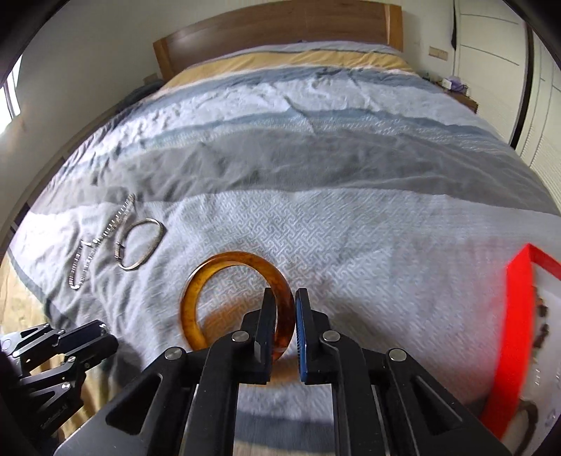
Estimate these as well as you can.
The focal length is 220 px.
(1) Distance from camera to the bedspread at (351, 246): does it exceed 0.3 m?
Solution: no
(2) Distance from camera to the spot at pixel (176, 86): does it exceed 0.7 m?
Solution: yes
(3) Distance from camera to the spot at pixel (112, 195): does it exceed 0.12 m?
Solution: yes
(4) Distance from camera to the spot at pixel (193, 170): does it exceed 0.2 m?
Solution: yes
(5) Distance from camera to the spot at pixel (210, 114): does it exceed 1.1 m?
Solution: no
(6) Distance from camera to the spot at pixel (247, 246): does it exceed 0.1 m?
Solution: yes
